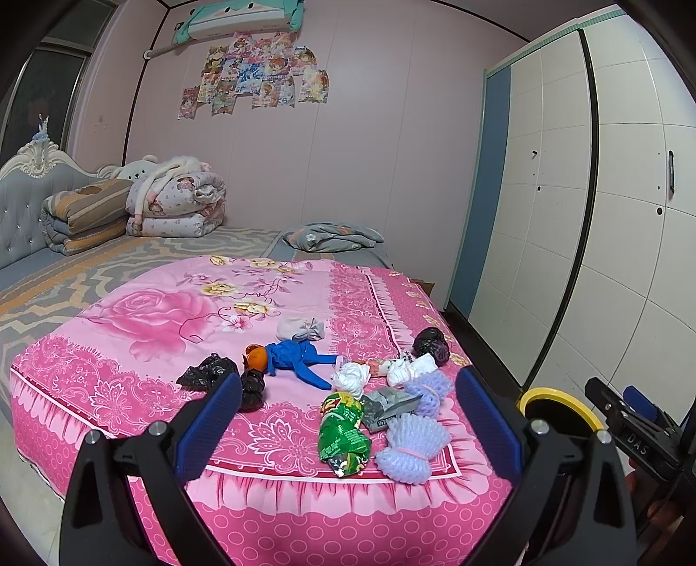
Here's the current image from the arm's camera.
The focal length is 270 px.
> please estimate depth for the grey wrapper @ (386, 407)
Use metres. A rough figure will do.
The grey wrapper @ (386, 407) sits about 0.29 m away.
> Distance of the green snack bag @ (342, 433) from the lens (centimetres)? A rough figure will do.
It's about 24 cm away.
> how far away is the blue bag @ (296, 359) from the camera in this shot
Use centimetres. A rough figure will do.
Approximately 41 cm.
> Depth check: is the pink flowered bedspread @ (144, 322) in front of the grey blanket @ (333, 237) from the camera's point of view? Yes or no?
Yes
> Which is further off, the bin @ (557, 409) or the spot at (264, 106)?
I'd go with the spot at (264, 106).
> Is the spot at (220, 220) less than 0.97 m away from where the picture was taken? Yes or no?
No
